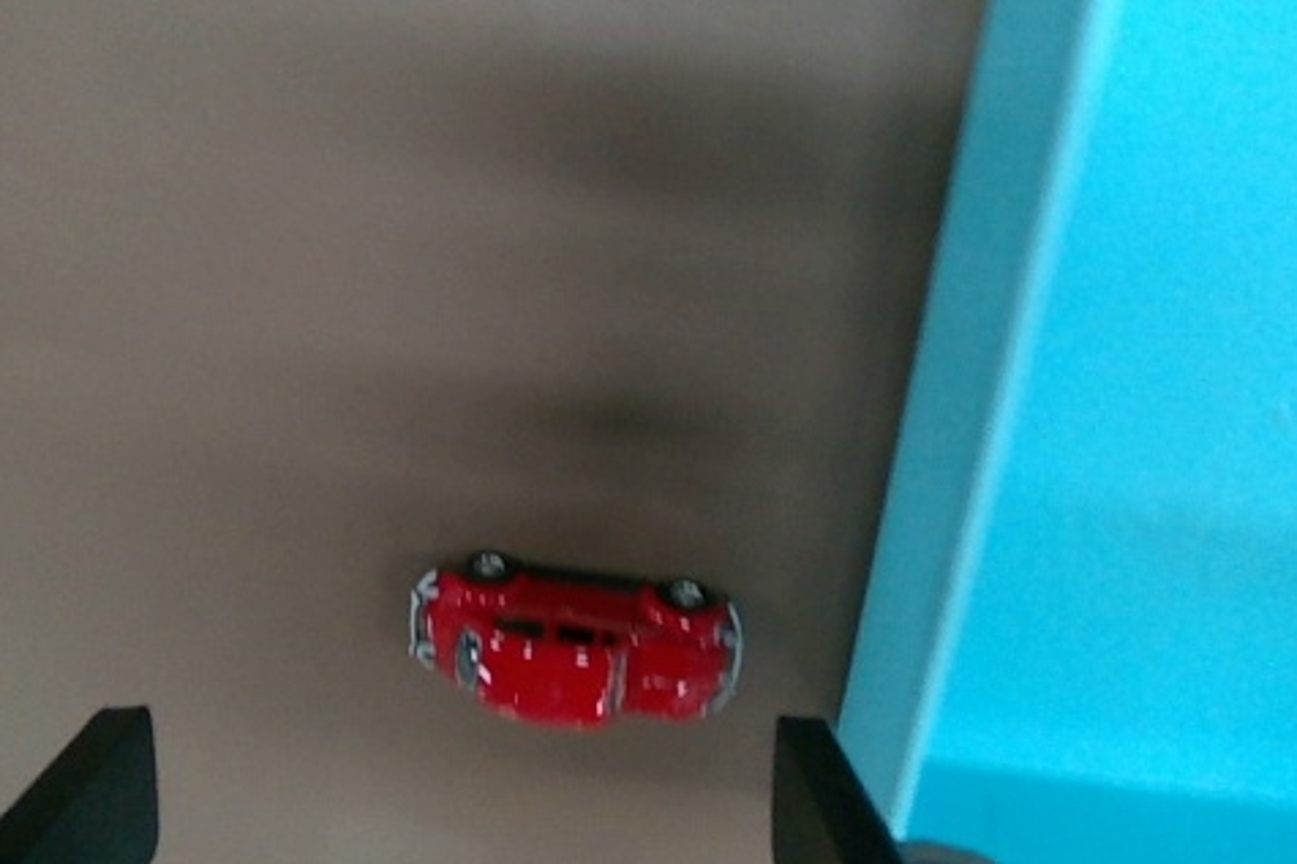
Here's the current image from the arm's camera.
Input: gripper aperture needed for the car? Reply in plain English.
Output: About 5.2 centimeters, judging by the image.
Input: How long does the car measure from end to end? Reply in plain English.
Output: Somewhere around 11.6 centimeters.
